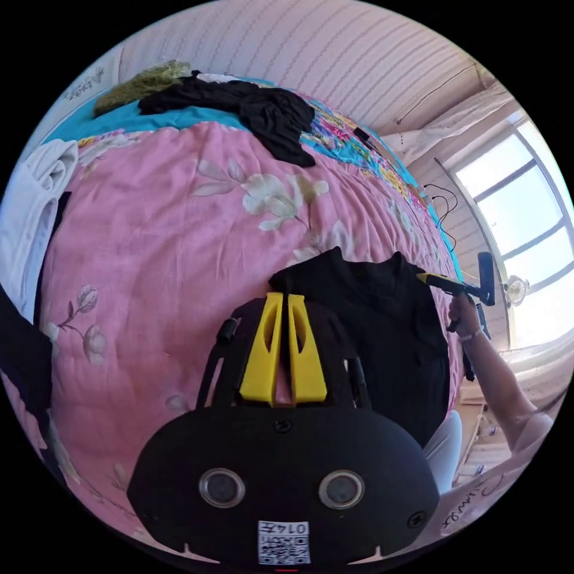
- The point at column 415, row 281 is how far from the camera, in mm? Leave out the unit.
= 303
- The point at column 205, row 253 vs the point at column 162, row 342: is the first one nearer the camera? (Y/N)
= N
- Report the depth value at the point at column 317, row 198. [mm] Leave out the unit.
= 231
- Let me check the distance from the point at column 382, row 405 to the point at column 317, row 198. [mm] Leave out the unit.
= 318
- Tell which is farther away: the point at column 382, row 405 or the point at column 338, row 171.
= point at column 338, row 171
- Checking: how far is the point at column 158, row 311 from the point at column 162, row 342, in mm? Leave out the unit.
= 25
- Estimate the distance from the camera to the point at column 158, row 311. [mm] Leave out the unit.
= 112
